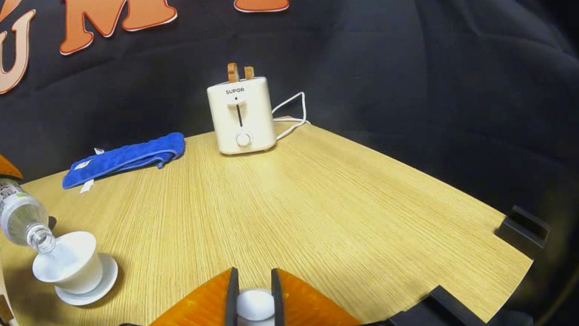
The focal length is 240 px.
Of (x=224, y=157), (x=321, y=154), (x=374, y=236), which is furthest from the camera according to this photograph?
(x=224, y=157)

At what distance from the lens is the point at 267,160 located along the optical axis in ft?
1.497

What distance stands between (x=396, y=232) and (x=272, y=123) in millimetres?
362

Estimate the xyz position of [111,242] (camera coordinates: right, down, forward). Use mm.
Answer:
(-217, 113, 218)

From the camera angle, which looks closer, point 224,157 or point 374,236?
point 374,236

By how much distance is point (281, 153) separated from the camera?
481 millimetres

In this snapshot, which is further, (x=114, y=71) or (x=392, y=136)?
(x=392, y=136)

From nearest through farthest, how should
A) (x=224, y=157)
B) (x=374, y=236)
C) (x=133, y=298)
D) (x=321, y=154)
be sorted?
(x=133, y=298)
(x=374, y=236)
(x=321, y=154)
(x=224, y=157)

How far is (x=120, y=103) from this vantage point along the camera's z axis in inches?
21.40

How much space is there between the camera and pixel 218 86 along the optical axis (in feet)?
1.443

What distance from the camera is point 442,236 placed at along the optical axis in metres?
0.195

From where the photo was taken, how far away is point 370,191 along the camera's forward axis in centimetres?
29.8

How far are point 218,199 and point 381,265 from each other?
0.234 m

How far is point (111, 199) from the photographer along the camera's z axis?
33.6 centimetres

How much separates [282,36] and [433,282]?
2.472 feet

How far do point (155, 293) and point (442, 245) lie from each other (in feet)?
0.884

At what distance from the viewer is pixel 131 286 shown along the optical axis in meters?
0.154

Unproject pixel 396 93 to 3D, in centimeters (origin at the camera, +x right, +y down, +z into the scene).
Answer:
(33.8, -23.9, 65.0)

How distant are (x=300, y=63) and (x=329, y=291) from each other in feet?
2.393

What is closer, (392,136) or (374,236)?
(374,236)

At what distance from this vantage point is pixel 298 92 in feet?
2.503

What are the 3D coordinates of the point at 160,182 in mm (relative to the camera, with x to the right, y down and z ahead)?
(-243, 41, 400)

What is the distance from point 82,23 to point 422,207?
90.3cm
